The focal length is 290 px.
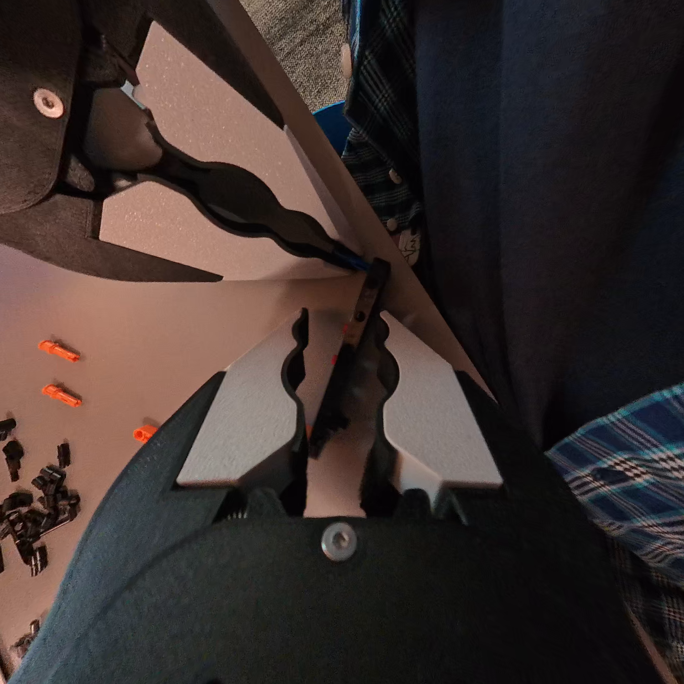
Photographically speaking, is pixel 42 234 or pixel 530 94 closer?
pixel 530 94

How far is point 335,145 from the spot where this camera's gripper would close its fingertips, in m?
0.295

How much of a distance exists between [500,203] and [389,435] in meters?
0.076

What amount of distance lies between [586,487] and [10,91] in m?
0.222

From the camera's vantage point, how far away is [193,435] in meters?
0.072

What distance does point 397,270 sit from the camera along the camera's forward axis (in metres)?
0.152

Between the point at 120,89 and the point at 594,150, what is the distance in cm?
13.2

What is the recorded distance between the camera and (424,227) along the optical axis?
0.504 feet

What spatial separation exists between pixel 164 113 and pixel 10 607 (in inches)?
14.53

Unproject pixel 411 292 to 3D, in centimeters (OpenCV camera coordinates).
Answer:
(3.7, -2.6, 15.2)

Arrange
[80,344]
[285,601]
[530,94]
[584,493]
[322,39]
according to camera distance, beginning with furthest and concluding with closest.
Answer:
[322,39], [80,344], [584,493], [530,94], [285,601]

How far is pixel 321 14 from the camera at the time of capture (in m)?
0.857

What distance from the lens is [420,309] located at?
0.151 m

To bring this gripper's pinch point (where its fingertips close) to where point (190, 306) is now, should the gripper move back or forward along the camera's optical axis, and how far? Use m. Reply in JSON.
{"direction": "forward", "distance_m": 0.024}

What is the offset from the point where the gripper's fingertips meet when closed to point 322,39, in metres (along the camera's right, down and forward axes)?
(-0.058, -0.893, 0.709)

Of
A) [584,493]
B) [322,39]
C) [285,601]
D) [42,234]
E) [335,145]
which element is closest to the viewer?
[285,601]

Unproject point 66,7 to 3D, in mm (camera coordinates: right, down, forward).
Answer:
(-65, -78, 67)

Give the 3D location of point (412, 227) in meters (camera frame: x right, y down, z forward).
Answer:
(0.052, -0.084, 0.212)

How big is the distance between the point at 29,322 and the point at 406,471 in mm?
268

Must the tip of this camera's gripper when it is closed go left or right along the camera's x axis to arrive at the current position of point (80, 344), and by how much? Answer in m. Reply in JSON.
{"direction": "left", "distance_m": 0.175}

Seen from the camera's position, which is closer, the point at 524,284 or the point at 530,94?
the point at 530,94

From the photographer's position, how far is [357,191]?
151mm

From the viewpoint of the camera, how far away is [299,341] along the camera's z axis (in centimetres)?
11.3

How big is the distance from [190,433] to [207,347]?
0.372 feet

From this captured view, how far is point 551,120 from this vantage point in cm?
6.6

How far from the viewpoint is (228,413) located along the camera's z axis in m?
0.078
